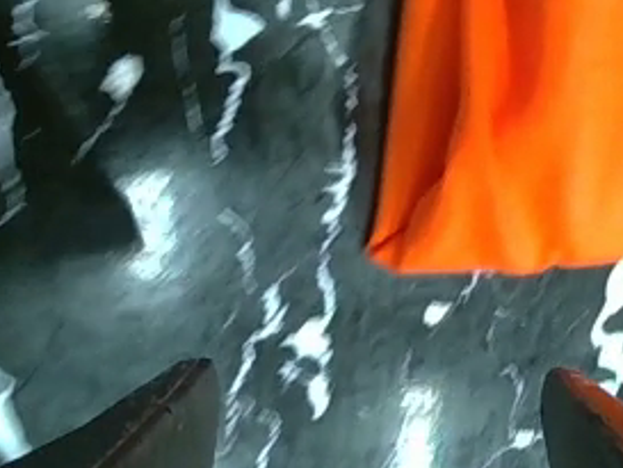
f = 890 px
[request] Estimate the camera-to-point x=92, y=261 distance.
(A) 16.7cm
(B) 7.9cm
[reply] A
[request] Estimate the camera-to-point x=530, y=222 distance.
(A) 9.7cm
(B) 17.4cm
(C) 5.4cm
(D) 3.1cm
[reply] B
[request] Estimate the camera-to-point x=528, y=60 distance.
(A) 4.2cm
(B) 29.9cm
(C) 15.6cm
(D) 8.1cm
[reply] C
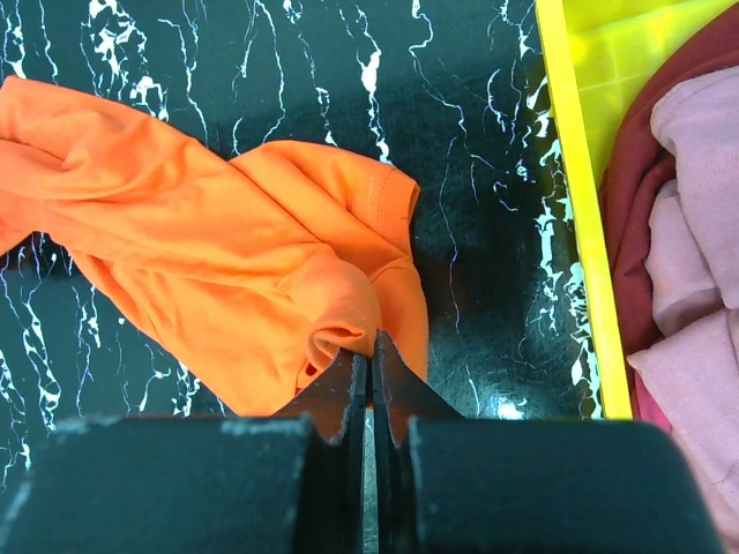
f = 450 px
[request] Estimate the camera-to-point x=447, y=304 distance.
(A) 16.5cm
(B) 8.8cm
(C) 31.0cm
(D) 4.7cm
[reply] C
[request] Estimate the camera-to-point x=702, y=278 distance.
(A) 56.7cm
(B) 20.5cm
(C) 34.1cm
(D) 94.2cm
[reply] B
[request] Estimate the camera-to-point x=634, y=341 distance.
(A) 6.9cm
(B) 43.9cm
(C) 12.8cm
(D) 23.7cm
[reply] D
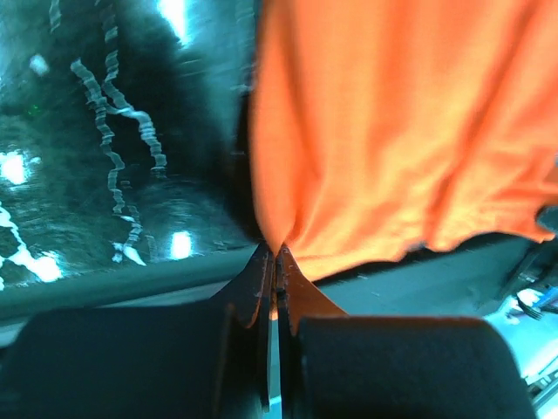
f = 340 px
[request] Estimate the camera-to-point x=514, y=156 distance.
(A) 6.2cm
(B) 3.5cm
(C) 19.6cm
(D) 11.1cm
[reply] C
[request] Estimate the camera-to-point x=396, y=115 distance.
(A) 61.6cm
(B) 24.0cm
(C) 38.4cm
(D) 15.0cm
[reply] D
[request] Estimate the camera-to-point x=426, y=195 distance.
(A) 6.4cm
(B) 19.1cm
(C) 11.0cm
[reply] B
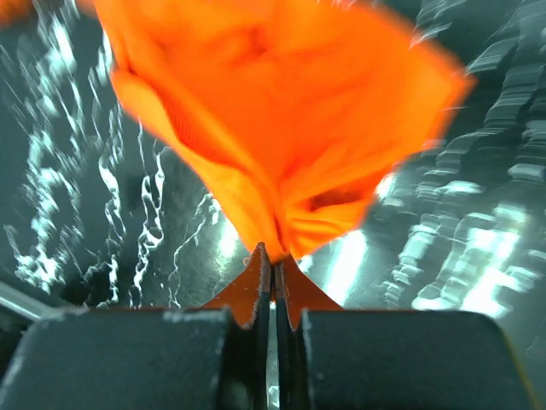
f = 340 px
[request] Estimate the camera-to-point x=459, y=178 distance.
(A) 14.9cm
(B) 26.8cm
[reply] B
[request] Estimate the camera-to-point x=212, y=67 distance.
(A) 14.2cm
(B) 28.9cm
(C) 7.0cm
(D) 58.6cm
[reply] B
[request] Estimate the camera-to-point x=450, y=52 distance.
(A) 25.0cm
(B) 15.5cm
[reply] A
